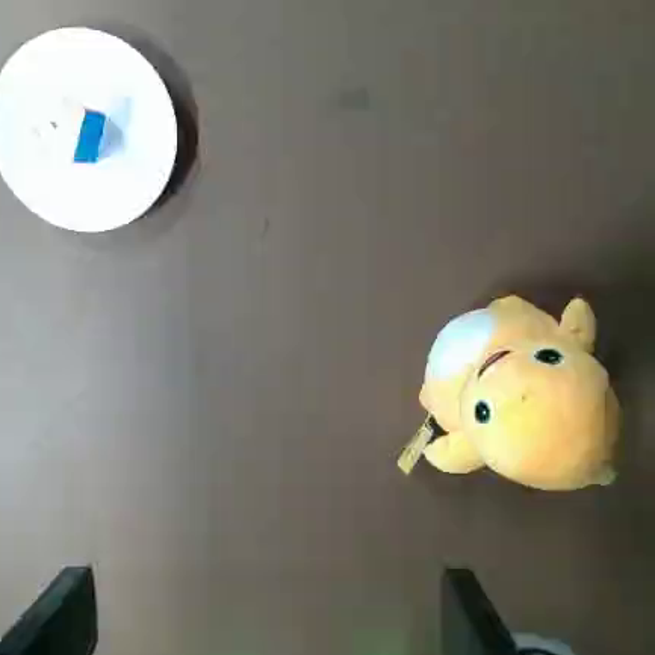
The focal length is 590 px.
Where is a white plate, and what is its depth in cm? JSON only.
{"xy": [49, 182], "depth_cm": 57.9}
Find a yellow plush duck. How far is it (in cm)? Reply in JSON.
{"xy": [519, 397], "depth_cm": 40.3}
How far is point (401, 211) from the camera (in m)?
0.58
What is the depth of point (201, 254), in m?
0.60
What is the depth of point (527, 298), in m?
0.59
